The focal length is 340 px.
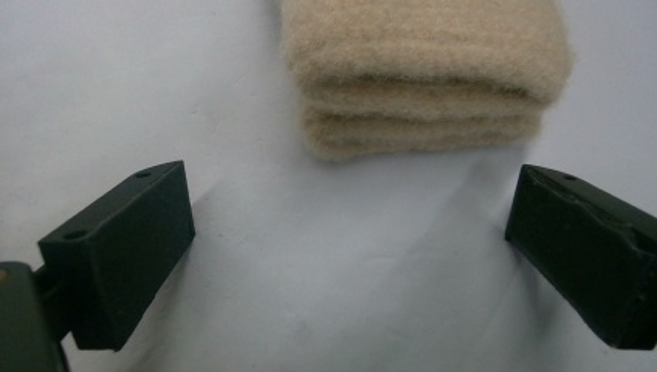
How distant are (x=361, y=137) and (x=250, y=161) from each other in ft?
0.129

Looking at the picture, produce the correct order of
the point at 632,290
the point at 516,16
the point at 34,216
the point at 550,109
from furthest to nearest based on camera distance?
1. the point at 550,109
2. the point at 34,216
3. the point at 516,16
4. the point at 632,290

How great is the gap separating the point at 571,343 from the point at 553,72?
69 mm

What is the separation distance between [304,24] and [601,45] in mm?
131

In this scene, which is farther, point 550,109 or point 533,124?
point 550,109

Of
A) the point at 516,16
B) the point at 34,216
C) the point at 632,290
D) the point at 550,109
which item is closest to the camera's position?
the point at 632,290

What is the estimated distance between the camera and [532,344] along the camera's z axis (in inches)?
3.40

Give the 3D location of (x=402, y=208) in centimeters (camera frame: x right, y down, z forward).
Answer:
(2.2, 0.7, 10.1)

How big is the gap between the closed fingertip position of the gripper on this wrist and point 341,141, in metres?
0.028

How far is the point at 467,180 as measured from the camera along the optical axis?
0.106 meters

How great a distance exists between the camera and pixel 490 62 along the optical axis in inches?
2.78

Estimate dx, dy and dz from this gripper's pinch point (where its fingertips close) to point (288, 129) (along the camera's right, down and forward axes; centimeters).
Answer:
(-2.3, -2.1, 0.0)

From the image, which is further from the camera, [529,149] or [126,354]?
[529,149]

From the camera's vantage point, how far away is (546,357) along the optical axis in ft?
0.279

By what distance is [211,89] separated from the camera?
118mm

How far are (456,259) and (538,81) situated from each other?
5.0 centimetres

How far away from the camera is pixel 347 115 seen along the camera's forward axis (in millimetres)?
81

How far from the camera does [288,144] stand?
0.109 meters

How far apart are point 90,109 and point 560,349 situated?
0.159 m

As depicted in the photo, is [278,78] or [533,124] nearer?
[533,124]

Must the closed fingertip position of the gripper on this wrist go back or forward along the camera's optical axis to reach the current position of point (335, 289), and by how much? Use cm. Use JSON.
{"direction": "back", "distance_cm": 2.0}

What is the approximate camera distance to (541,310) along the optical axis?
0.090m

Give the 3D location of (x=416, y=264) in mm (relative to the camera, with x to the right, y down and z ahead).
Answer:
(25, 22, 94)

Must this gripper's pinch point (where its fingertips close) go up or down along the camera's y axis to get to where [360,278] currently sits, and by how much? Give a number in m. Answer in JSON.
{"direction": "down", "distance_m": 0.023}

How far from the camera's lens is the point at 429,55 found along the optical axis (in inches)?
2.73

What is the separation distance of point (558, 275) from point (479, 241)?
0.027 meters

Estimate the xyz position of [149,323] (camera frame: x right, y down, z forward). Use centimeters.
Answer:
(-4.7, 3.6, 8.7)
